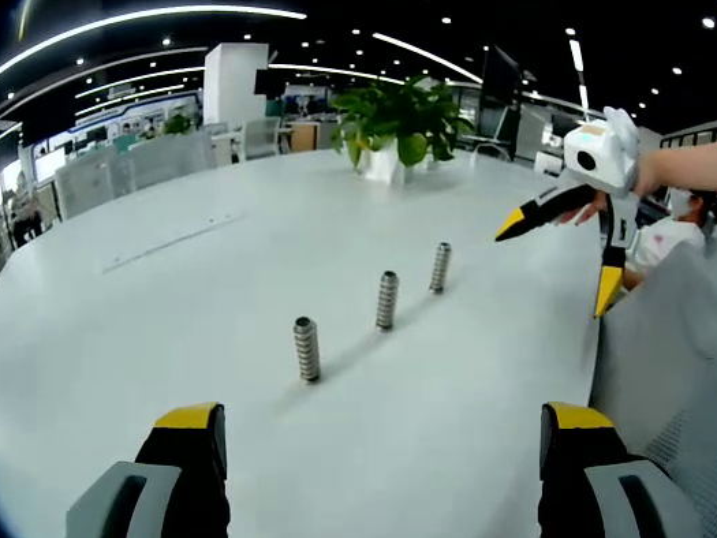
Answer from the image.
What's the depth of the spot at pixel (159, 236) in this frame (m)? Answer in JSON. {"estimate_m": 0.432}
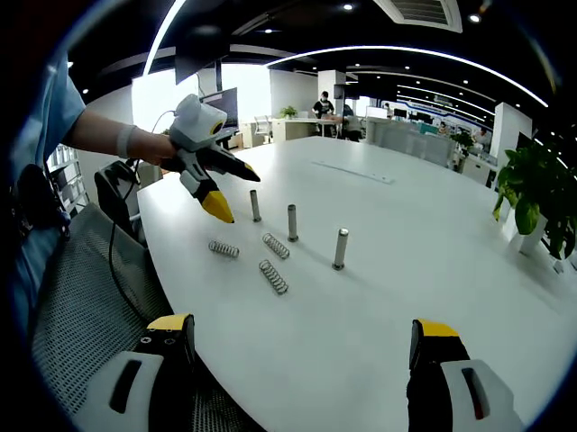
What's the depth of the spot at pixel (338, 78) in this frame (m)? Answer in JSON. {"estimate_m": 3.799}
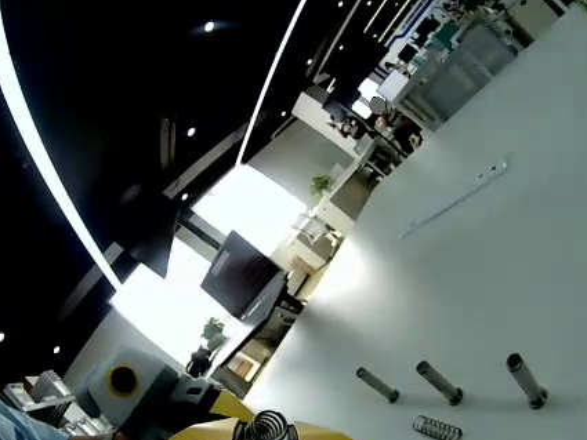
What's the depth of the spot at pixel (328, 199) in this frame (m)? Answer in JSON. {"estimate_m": 3.968}
